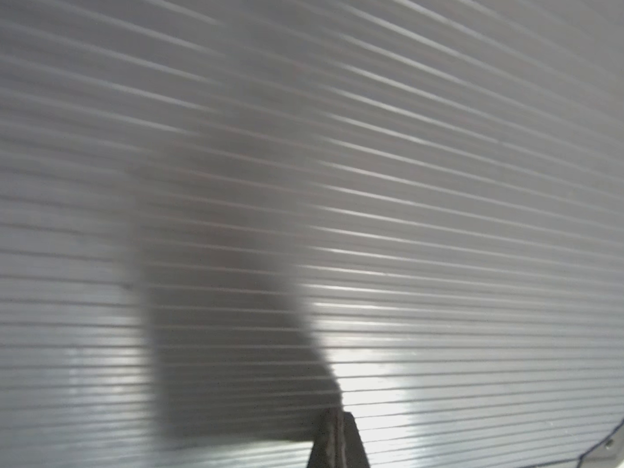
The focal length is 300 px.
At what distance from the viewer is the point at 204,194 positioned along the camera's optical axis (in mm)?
63

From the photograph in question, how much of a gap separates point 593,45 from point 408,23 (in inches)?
2.24

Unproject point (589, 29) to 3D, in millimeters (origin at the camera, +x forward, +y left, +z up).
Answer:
(80, -72, 50)

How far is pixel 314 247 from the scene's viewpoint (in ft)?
0.244

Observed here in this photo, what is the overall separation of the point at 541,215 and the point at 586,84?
35mm

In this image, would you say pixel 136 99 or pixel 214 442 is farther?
pixel 214 442

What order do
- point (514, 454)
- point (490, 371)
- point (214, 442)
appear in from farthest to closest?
point (514, 454), point (490, 371), point (214, 442)

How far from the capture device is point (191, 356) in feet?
0.244

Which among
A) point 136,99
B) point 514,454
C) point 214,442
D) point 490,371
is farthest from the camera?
point 514,454

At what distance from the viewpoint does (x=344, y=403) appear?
0.310ft

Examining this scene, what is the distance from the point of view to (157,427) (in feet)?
0.254

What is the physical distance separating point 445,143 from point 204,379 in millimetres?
85

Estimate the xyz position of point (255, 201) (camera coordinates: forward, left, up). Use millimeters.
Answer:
(67, 13, 7)

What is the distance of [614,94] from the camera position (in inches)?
3.52

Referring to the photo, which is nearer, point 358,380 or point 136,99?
point 136,99

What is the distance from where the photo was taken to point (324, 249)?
2.96 inches

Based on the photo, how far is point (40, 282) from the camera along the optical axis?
0.059m

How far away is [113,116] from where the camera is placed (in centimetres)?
5.4

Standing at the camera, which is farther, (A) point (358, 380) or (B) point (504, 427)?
(B) point (504, 427)

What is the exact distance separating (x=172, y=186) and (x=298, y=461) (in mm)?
87

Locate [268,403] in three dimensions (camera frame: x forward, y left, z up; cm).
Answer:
(8.5, 1.3, -4.6)

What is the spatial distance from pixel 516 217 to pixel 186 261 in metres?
0.094

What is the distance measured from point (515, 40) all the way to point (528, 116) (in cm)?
1.9
